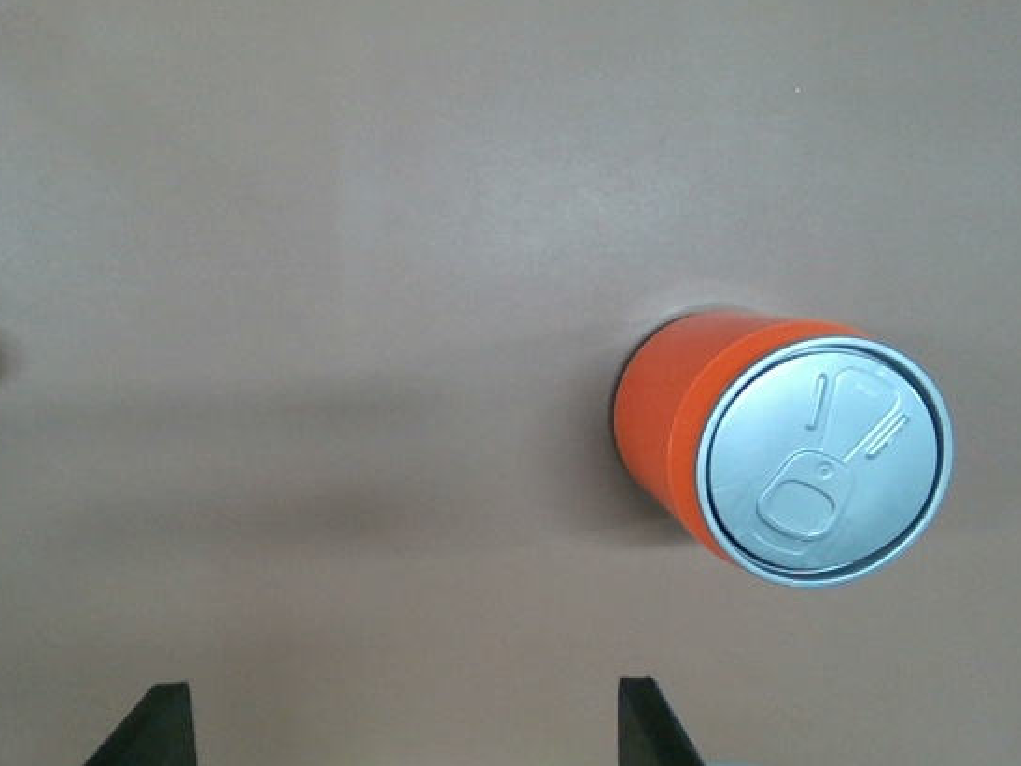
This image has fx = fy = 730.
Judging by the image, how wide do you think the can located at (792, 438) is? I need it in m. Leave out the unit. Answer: 0.167
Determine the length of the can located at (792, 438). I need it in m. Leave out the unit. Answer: 0.246
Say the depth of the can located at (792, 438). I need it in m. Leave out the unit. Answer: 0.458
